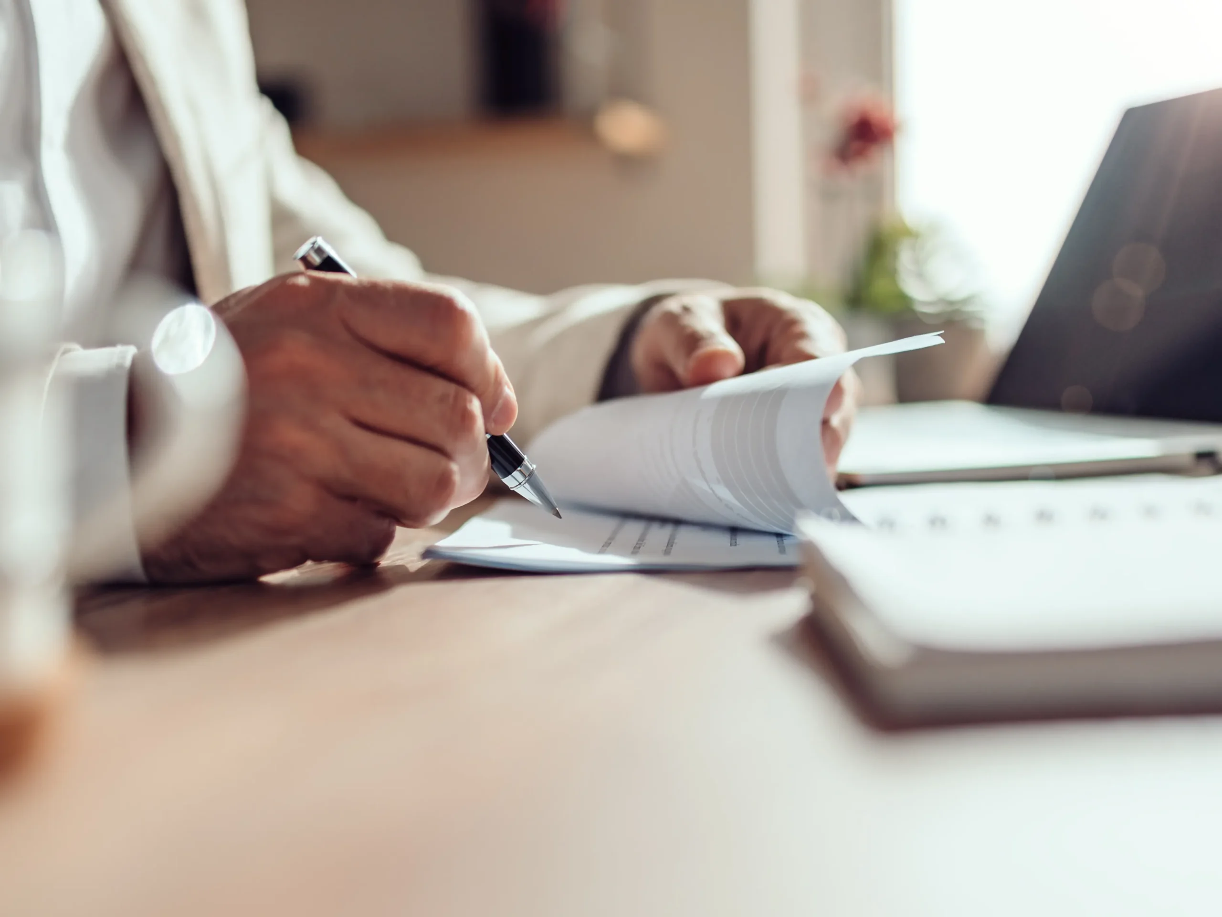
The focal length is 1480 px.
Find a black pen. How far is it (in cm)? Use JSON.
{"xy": [498, 446], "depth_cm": 49.3}
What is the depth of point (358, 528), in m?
0.458
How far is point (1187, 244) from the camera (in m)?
0.690
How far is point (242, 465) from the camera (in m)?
0.445
